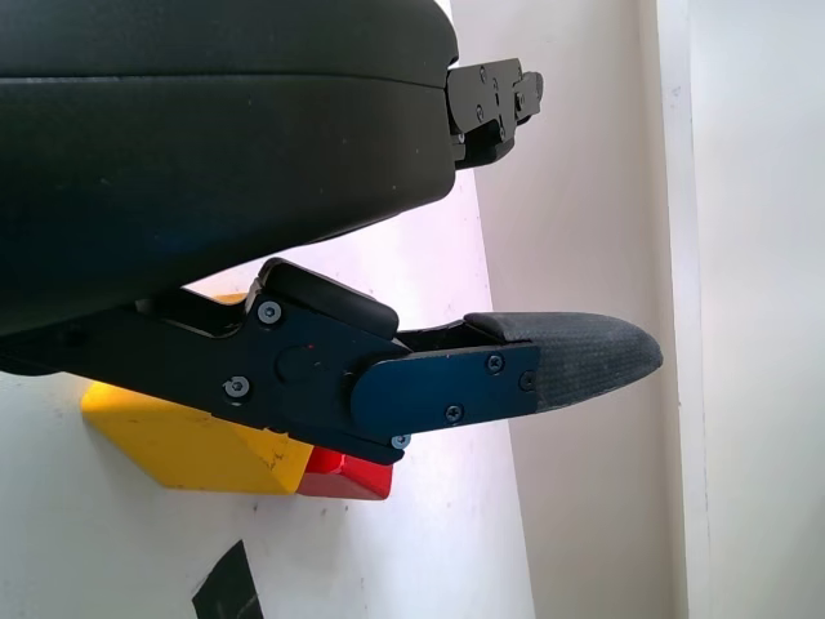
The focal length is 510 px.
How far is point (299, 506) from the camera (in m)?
0.237
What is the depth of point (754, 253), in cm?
52.7
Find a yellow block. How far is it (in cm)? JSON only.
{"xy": [194, 450], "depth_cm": 14.8}
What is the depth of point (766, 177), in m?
0.511
